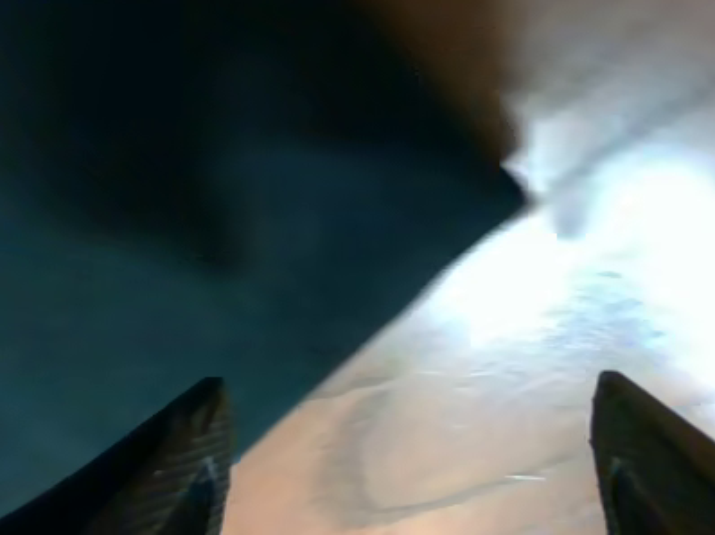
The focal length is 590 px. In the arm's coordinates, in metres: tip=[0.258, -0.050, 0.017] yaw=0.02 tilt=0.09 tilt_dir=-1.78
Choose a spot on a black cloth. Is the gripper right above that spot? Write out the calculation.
Black cloth: pixel (108, 158)
Going straight down, the gripper lands at: (411, 302)
Error right in the image ≈ -0.054 m
Error up in the image ≈ 0.034 m
Image right, in the arm's axes = (cos(yaw), sin(yaw)) = (cos(0.02), sin(0.02)) = (1.000, 0.020)
Image up, in the arm's axes = (-sin(yaw), cos(yaw)) = (-0.020, 1.000)
Move = error right * image right + error up * image up = -0.054 * (1.000, 0.020) + 0.034 * (-0.020, 1.000) = (-0.055, 0.033) m
New position = tip + move = (0.258, -0.050) + (-0.055, 0.033) = (0.203, -0.017) m
Length of the move = sqrt((-0.055)^2 + 0.033^2) = 0.064 m
Lined up (within 0.02 m)? 0.064 >= 0.02, so no
